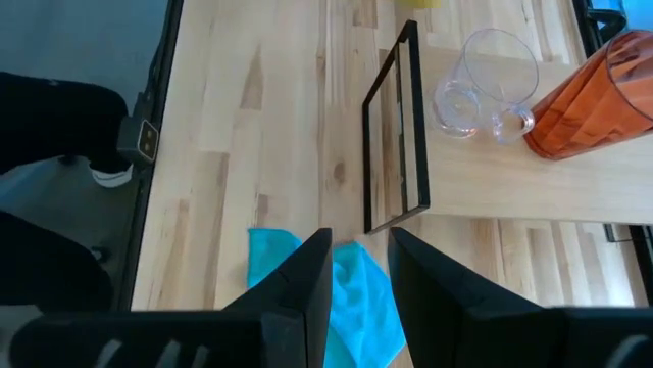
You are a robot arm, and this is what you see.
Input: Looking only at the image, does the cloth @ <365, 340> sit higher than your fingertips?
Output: No
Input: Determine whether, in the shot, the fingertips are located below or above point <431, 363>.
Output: Above
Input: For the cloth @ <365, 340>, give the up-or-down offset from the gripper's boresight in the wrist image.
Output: Down: 10.7 inches
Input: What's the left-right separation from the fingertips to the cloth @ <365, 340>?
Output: Right: 1.2 inches
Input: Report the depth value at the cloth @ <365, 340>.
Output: Approximately 16.2 inches
